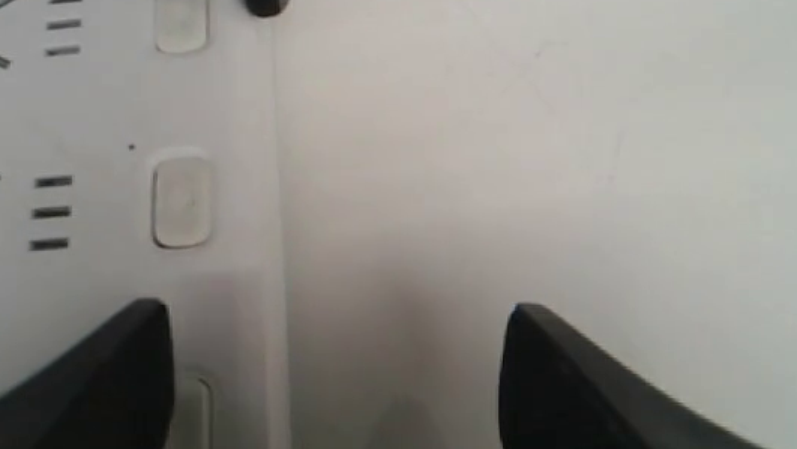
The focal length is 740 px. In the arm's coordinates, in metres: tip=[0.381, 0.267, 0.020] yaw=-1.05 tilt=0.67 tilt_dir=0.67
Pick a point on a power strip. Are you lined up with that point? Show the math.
Power strip: at (96, 165)
Spot straight below the gripper: (350, 400)
Gap right in the picture ≈ -0.050 m
Gap up in the picture ≈ 0.044 m
Picture right, in the arm's axes = (cos(yaw), sin(yaw)) = (cos(-1.05), sin(-1.05)) = (0.498, -0.867)
Picture up, in the arm's axes = (-sin(yaw), cos(yaw)) = (0.867, 0.498)
Move = gap right · picture right + gap up · picture up = -0.050 · (0.498, -0.867) + 0.044 · (0.867, 0.498) = (0.013, 0.065) m
Goal = tip + move = (0.381, 0.267) + (0.013, 0.065) = (0.394, 0.332) m
Distance to move = √(0.013² + 0.065²) = 0.066 m
Lined up (within 0.02 m)? 0.066 ≥ 0.02, so no
